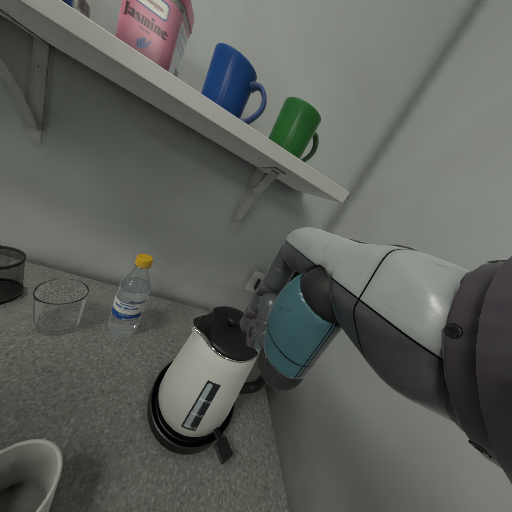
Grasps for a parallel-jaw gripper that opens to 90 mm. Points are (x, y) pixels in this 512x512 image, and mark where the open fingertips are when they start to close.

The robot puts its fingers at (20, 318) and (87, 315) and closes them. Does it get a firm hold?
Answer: No

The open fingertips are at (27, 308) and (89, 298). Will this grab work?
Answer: Yes

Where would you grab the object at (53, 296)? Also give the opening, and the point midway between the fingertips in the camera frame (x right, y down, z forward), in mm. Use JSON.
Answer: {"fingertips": [[27, 303], [89, 300]], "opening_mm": 90, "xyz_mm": [-410, 97, 388]}

